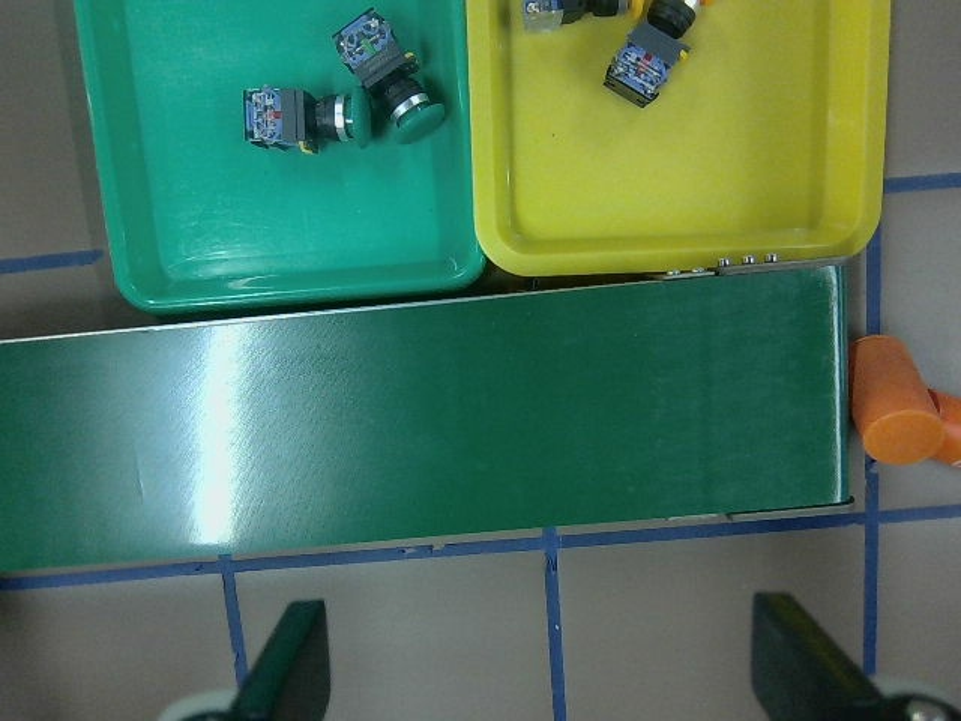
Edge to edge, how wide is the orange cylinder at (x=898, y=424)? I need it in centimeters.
4.7
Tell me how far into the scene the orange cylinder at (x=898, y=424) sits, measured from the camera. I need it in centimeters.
42.5
